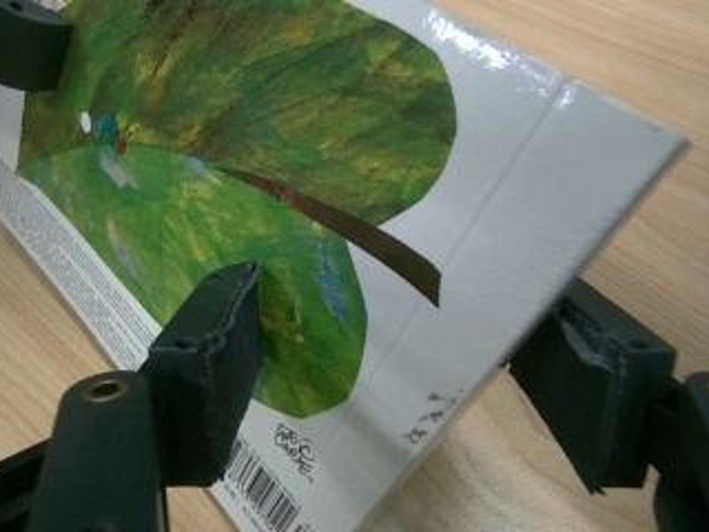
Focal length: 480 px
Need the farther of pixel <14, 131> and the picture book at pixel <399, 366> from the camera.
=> Pixel <14, 131>
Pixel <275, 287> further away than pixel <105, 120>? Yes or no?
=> No
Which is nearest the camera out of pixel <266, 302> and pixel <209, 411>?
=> Pixel <209, 411>
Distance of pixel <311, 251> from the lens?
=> Approx. 3.3 inches
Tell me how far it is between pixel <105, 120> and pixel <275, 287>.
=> Approx. 3.0 inches
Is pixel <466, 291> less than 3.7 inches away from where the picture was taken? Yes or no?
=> Yes
